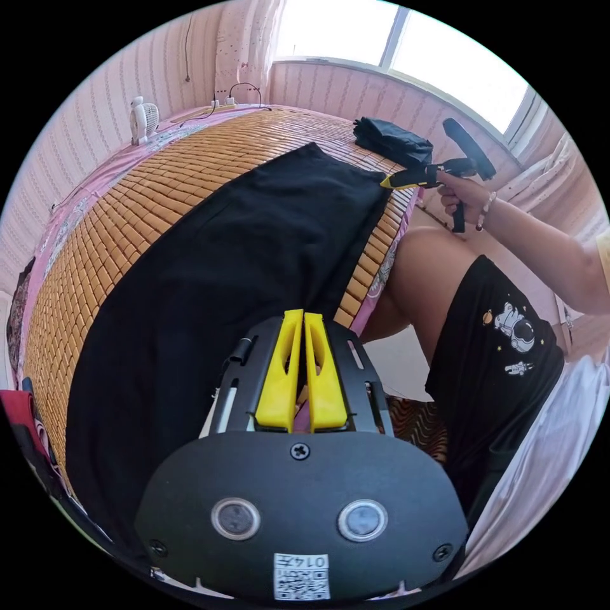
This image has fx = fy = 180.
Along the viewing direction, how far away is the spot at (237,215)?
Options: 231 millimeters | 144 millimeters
231 millimeters
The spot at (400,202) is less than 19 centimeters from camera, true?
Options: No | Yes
No
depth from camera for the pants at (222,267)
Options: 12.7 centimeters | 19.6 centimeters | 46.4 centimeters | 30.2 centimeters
19.6 centimeters
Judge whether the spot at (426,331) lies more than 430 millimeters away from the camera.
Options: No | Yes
No
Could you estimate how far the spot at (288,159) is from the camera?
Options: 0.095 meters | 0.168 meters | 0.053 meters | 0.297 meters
0.297 meters
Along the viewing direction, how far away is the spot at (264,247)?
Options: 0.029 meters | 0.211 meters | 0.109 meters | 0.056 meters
0.211 meters
